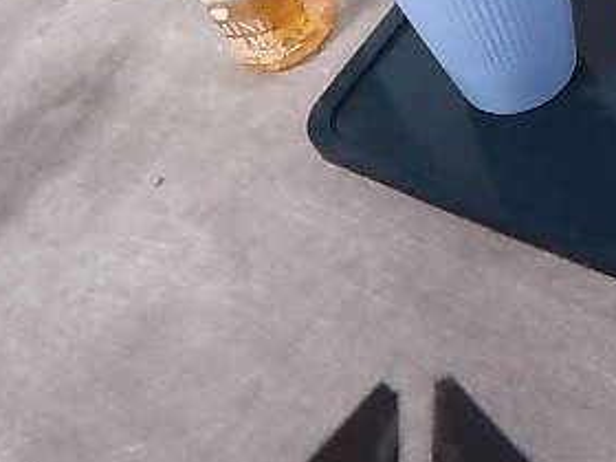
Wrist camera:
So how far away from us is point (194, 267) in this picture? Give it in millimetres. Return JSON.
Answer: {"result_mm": 477}
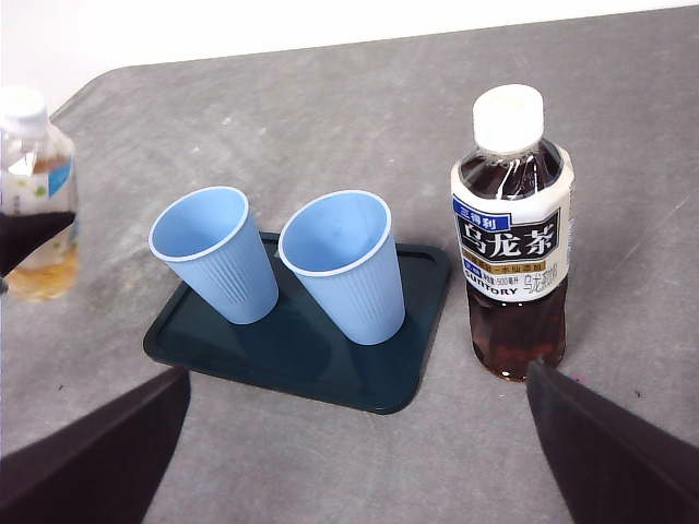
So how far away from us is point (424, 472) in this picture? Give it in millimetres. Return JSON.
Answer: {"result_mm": 330}
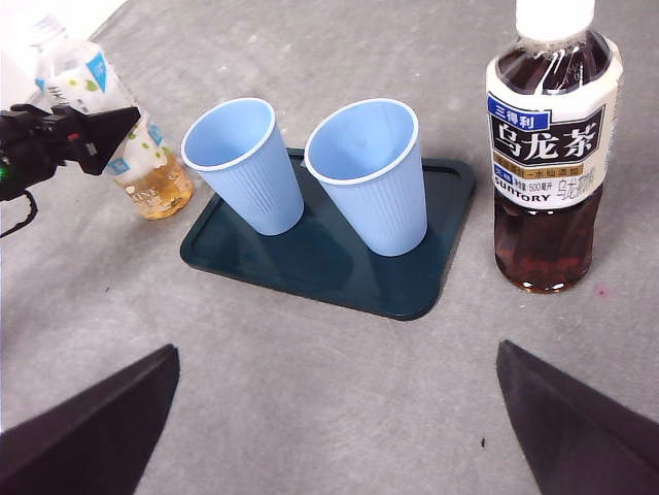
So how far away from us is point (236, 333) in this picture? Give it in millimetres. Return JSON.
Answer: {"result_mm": 401}
